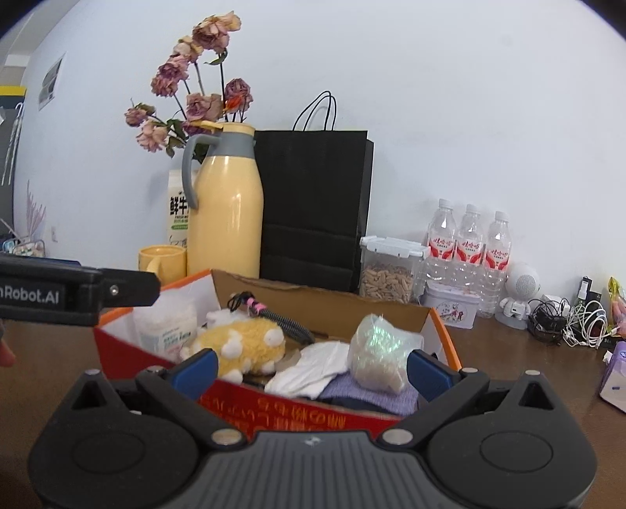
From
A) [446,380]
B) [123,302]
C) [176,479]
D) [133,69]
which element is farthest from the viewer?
[133,69]

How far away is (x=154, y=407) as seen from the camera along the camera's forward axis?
0.228 feet

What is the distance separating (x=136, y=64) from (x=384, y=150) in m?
0.99

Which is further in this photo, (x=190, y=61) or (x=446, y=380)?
(x=190, y=61)

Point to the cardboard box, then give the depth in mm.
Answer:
(274,403), 175 mm

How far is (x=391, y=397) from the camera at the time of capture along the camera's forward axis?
22.0 centimetres

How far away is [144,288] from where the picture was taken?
13.7 cm

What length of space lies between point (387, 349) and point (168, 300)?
0.21 metres

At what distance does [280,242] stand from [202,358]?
48.4cm

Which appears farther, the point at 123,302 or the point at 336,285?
the point at 336,285

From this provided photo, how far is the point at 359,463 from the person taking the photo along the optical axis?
0.05 m

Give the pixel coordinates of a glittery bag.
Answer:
(382,352)

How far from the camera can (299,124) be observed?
0.61 meters

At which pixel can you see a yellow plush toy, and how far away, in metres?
(247, 345), 0.268 metres

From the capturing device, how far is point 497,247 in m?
0.50

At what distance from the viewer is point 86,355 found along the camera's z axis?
26.8 centimetres

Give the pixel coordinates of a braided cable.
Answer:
(282,319)

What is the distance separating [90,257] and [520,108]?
1.57 meters

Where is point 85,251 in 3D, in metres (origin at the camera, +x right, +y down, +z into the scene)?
(-1.025, -0.141, 1.009)

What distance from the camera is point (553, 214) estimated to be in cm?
47.7

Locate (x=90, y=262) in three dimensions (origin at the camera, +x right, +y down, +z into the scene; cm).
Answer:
(-99.1, -8.8, 101.2)
